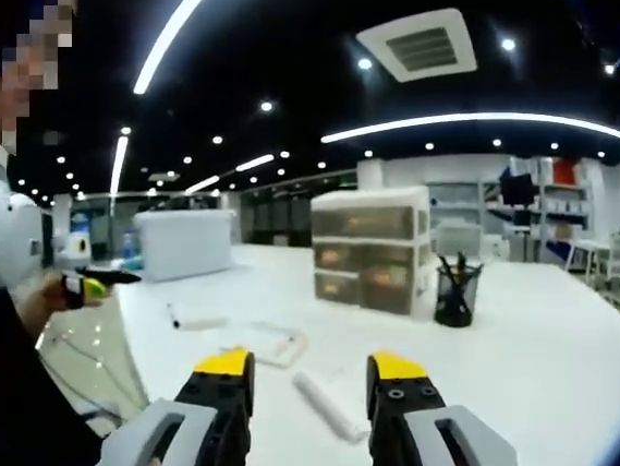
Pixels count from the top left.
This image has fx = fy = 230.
The three-drawer organiser at [369, 250] is how far from the camera?
A) 17.5 centimeters
B) 66.5 centimeters
C) 42.6 centimeters
D) 27.3 centimeters
C
The large white box at [184, 245] is how far from the camera?
A) 75.3 centimeters
B) 39.1 centimeters
A
The marker at [175, 323] is how far from the camera?
A) 67.1 centimeters
B) 35.9 centimeters
B
The spot at [298, 285] is how far from the camera?
A) 45.1 centimeters
B) 66.5 centimeters
B
The spot at [339, 54] is how far from the camera?
A) 119.2 centimeters
B) 194.7 centimeters
C) 44.7 centimeters
D) 73.0 centimeters
B
